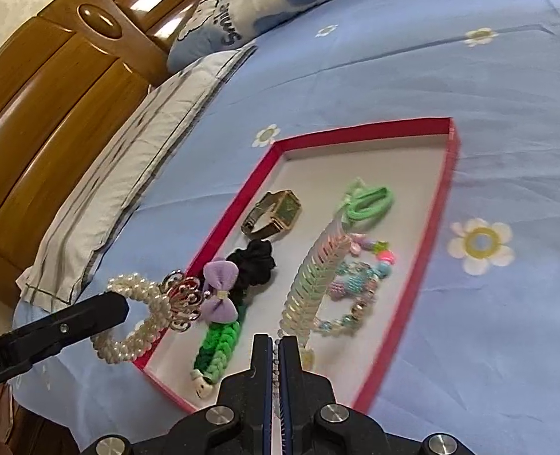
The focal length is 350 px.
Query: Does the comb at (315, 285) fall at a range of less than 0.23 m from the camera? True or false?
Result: True
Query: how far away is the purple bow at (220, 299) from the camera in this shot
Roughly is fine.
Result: 0.26 m
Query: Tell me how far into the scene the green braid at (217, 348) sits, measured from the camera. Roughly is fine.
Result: 0.26 m
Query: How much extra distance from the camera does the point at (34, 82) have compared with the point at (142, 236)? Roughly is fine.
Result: 0.28 m
